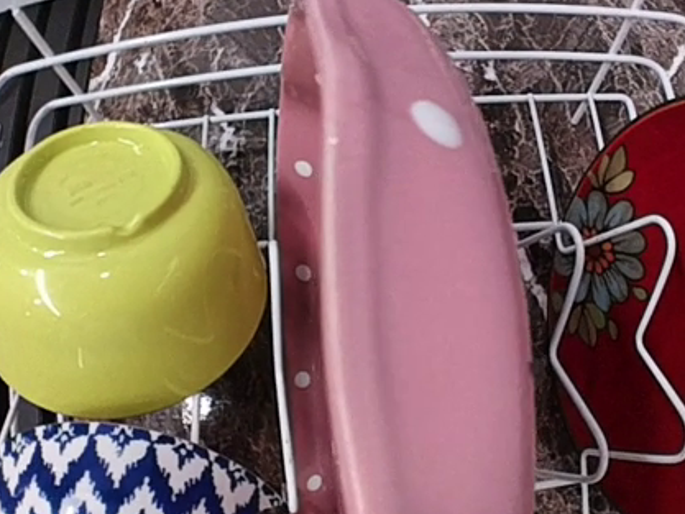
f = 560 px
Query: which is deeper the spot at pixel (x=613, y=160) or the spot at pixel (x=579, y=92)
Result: the spot at pixel (x=579, y=92)
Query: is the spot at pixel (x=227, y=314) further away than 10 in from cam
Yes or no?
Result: no
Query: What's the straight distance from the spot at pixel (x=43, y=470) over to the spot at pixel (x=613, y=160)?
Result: approximately 8.6 in
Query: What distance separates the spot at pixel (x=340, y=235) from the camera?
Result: approximately 2.1 in
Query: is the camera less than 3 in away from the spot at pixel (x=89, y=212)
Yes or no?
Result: no
